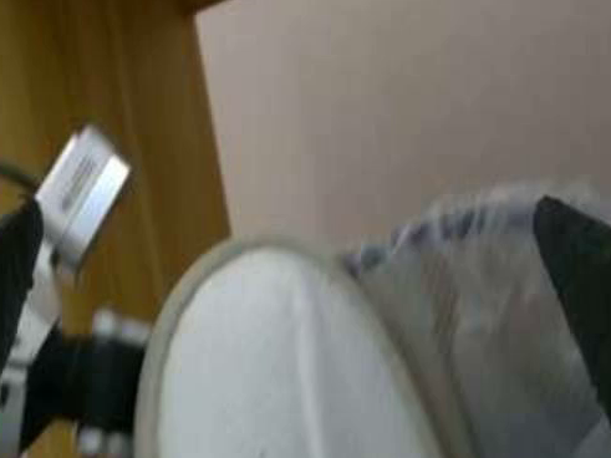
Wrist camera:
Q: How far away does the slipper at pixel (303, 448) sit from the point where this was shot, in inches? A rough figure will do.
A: 7
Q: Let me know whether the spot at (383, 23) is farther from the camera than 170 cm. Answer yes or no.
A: no
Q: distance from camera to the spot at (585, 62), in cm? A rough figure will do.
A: 89
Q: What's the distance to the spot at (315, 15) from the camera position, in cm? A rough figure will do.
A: 105
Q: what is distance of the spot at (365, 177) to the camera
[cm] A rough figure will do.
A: 107
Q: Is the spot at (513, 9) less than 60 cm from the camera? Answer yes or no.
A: no
